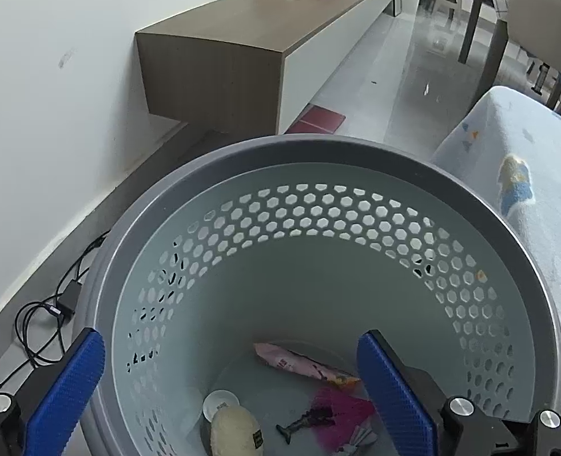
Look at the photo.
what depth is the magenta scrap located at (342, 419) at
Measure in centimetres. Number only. 32.5
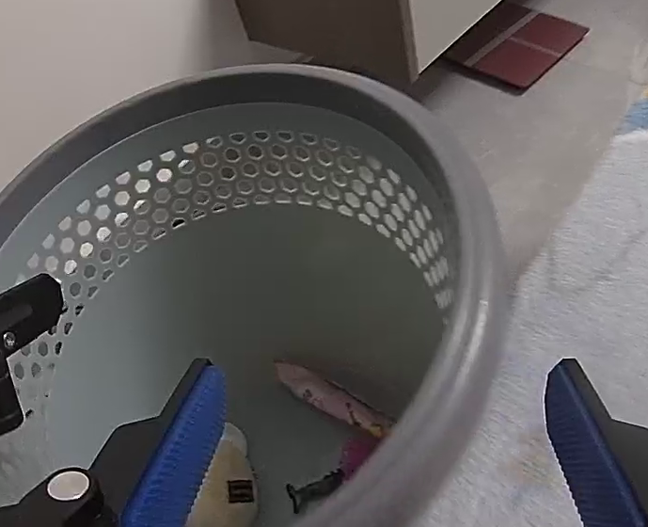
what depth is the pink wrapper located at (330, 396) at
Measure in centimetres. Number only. 42.3
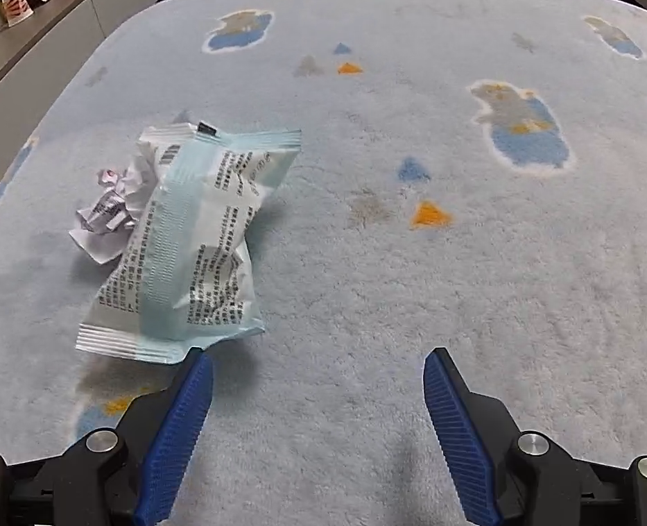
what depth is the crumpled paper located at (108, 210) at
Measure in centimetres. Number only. 17.0
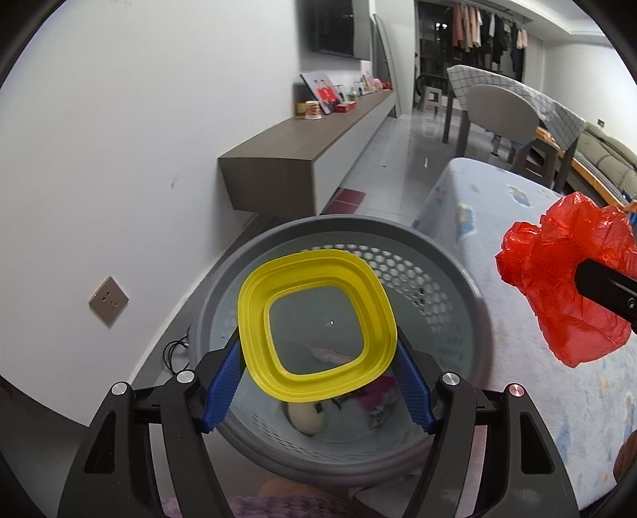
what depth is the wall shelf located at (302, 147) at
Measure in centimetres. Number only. 66.4
